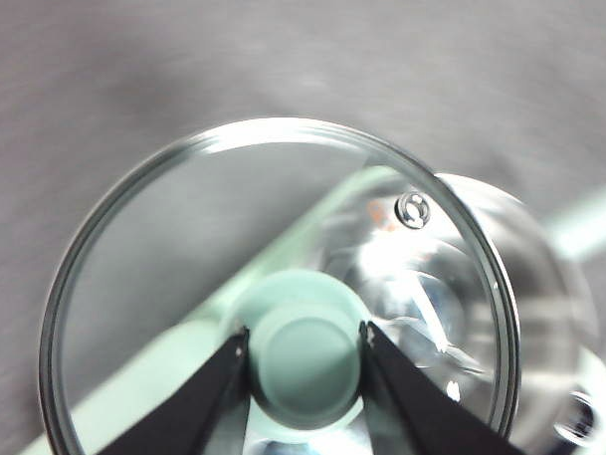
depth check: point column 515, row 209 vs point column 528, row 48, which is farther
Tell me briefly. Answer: The farther one is point column 528, row 48.
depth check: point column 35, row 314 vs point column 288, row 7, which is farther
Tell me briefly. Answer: The farther one is point column 288, row 7.
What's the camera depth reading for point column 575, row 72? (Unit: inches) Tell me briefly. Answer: Depth: 17.4 inches.
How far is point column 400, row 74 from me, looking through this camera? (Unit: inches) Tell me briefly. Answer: Close to 16.6 inches.
